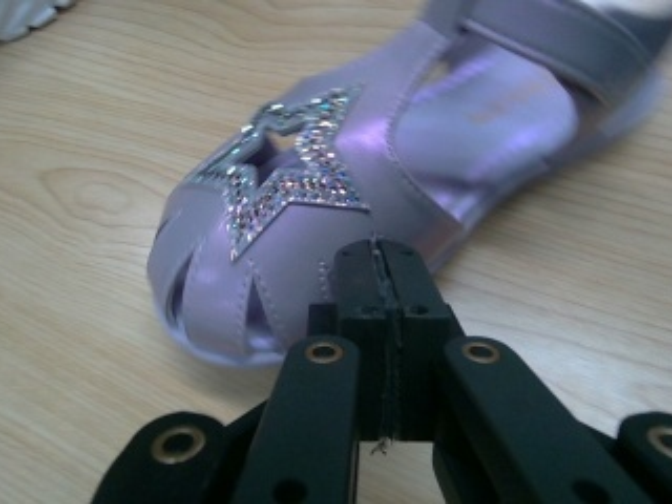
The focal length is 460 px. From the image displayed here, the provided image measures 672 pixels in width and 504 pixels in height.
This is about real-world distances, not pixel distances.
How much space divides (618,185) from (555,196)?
0.021 meters

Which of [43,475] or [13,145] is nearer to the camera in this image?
[43,475]

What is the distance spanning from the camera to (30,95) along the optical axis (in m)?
0.206

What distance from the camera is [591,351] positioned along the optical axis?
0.127 meters

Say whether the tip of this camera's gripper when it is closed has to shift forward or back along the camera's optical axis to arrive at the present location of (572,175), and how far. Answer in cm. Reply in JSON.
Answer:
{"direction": "forward", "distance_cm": 4.2}

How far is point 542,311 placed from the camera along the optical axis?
134 mm

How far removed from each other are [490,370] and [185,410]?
9.4 cm

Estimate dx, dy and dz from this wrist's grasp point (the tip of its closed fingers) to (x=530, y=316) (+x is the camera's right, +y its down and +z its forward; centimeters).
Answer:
(4.8, 1.2, 2.1)

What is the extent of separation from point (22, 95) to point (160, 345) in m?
0.149

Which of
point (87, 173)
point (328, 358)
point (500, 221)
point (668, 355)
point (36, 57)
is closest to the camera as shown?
point (328, 358)

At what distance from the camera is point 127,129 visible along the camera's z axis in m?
0.188

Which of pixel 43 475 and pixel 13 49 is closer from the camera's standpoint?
pixel 43 475

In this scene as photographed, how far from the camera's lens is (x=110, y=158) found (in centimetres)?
18.2

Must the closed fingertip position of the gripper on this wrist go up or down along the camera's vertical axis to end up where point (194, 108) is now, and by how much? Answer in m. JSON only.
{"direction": "up", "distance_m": 0.066}

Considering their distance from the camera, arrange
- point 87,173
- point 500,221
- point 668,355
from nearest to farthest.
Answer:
point 668,355 < point 500,221 < point 87,173

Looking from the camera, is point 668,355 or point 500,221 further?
point 500,221

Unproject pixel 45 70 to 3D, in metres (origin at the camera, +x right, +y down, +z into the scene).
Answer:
(-0.137, -0.086, 0.214)

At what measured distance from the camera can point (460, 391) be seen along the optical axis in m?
0.067

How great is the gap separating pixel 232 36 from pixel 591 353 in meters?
0.193

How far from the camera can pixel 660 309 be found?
0.130 meters

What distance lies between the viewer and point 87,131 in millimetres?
190

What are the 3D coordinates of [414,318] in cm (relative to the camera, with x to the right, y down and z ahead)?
(1.4, 1.1, 7.8)

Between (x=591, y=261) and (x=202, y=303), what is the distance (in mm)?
115

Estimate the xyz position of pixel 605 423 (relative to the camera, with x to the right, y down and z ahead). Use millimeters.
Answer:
(70, 45, 118)

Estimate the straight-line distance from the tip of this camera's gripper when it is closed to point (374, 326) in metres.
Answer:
0.034

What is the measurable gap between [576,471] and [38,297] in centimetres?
16.7

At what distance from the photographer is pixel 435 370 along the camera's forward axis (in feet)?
0.253
